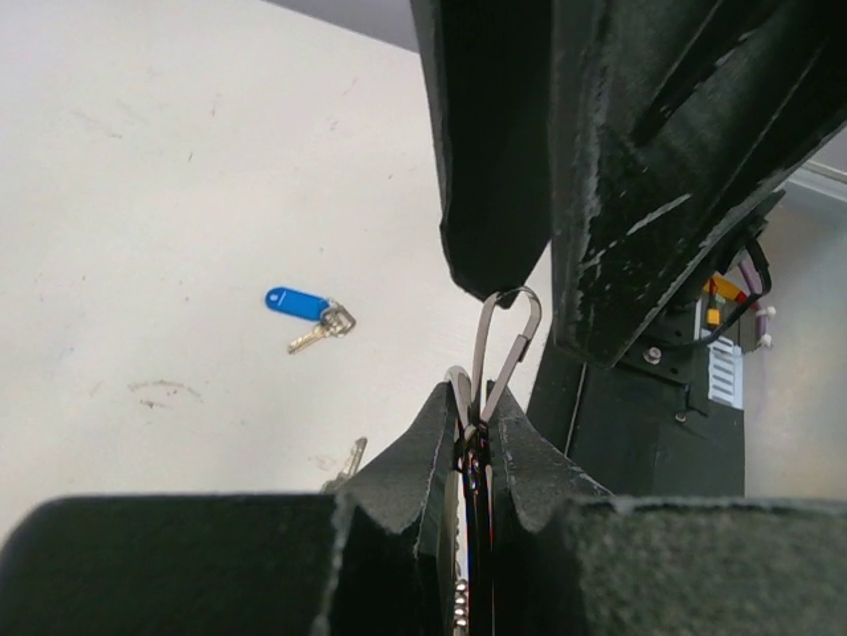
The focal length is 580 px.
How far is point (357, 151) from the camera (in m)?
0.547
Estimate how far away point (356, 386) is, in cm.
40.1
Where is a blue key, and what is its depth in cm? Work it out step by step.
Location: (295, 304)
Edges: (266, 295), (323, 311)
Size in the image = √((323 − 266)² + (311 − 295)²) = 59 px
Actual size ≈ 4.4 cm
Distance from the camera = focal length × actual size ÷ size in the image = 580 × 4.4 ÷ 59 = 43.3 cm
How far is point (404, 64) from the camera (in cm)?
65.1
